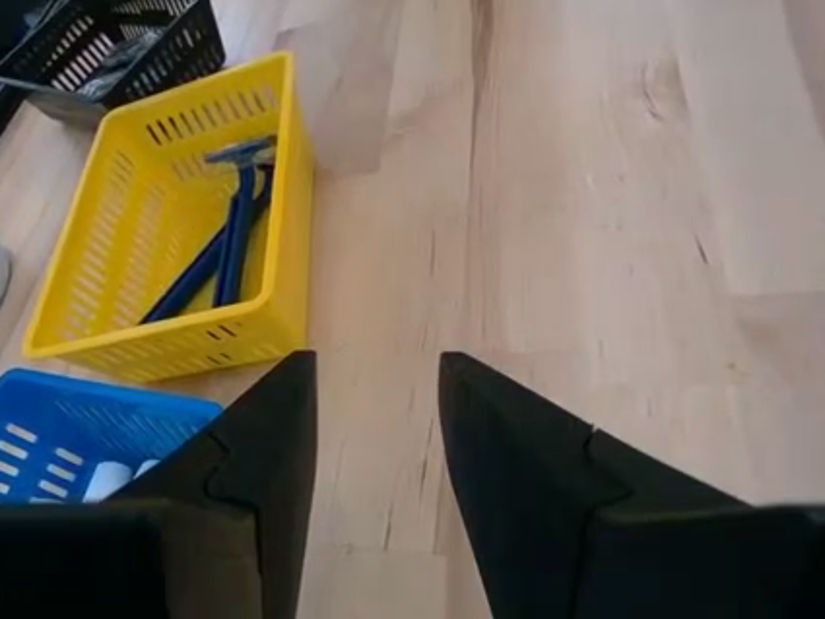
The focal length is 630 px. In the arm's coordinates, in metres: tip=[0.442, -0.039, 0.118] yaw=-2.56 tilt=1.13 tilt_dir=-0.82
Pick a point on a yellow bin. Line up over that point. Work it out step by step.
Yellow bin: at (148, 342)
Going straight down, the gripper lands at: (494, 584)
Offset right in the picture ≈ -0.106 m
Offset up in the picture ≈ 0.084 m
Picture right, in the arm's axes = (cos(yaw), sin(yaw)) = (cos(-2.56), sin(-2.56)) = (-0.836, -0.549)
Picture up, in the arm's axes = (-sin(yaw), cos(yaw)) = (0.549, -0.836)
Move = offset right × picture right + offset up × picture up = -0.106 × (-0.836, -0.549) + 0.084 × (0.549, -0.836) = (0.135, -0.012) m
New position = tip + move = (0.442, -0.039) + (0.135, -0.012) = (0.577, -0.051) m
Distance to move = √(0.135² + (-0.012)²) = 0.136 m
Lined up before moving (within 0.02 m)? 0.136 ≥ 0.02, so no
